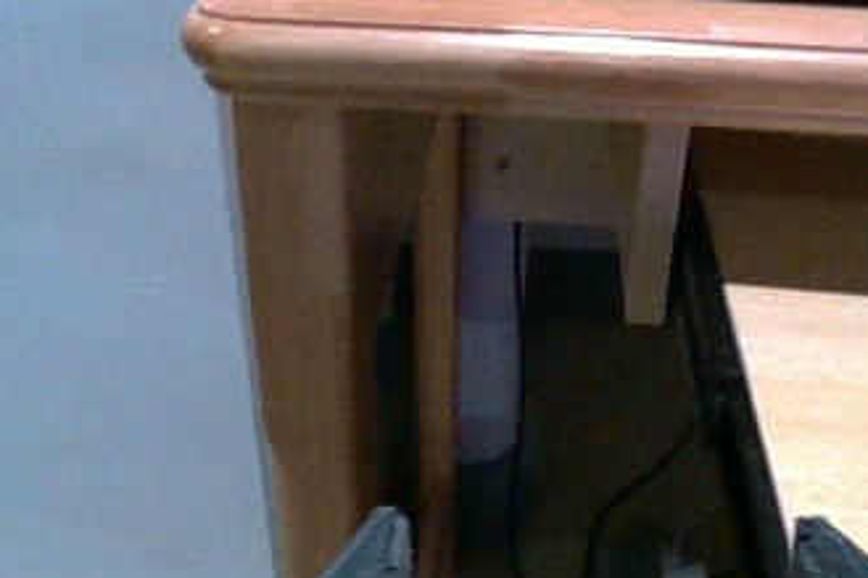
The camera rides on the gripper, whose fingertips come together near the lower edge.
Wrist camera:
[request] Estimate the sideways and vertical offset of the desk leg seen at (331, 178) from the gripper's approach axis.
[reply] 6.4 centimeters to the left / 5.9 centimeters down.
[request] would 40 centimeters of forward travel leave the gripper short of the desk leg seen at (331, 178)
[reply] No.
